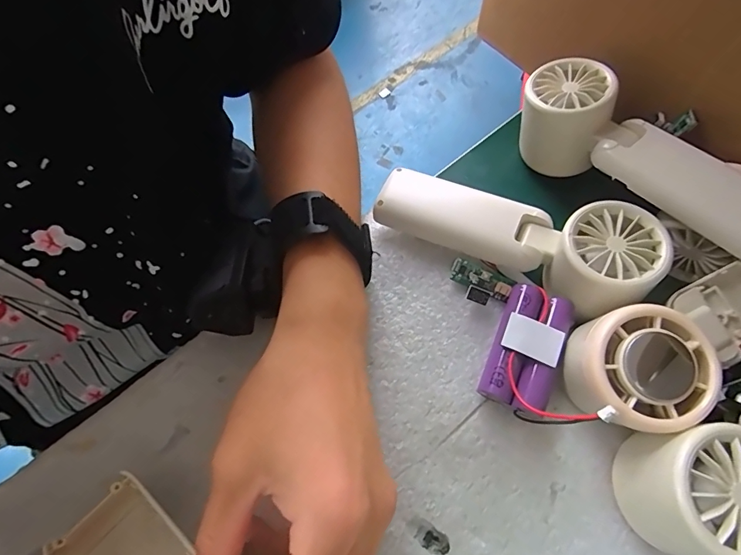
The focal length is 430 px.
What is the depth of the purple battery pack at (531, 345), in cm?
23.5
